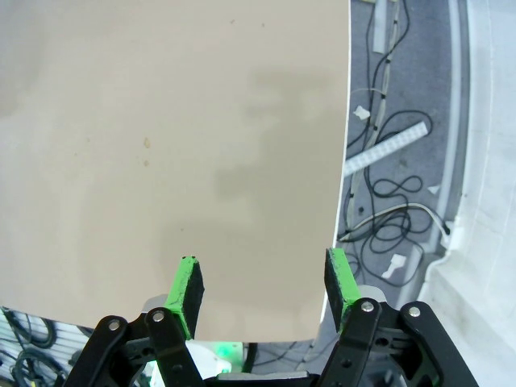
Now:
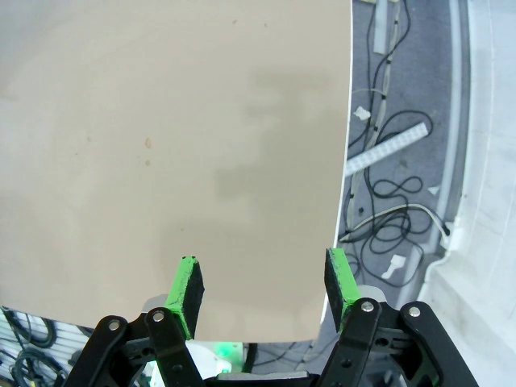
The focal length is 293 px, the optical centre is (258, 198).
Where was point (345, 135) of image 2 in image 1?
[344, 135]
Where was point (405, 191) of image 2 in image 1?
[405, 190]
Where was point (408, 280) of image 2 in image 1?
[408, 280]
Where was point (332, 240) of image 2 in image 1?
[331, 240]
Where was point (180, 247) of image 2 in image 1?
[180, 248]
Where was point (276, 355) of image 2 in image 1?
[276, 355]
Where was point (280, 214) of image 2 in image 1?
[279, 214]
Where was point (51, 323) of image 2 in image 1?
[51, 323]
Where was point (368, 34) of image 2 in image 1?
[367, 33]
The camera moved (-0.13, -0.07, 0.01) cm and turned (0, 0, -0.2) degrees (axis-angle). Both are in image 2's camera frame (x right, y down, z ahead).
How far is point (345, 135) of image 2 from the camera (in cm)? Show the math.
Same point in image 1: (344, 135)
Lens distortion: small
With the camera's turn undone = (344, 135) rotated by (0, 0, 0.2) degrees = (344, 135)
Parallax in x = 344 - 345 = -1 px, too small to triangulate
Estimated depth ≈ 31.5 cm
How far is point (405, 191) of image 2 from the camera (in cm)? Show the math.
Same point in image 1: (405, 190)
Lens distortion: too large to triangulate
Estimated depth ≈ 130.2 cm
